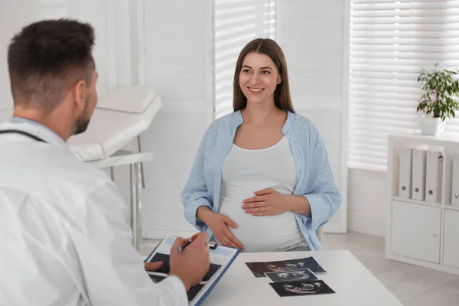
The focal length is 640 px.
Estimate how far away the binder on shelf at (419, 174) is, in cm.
375.6
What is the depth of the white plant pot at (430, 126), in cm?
379.5
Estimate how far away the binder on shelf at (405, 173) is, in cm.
380.7
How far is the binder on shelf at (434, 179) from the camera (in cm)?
369.3
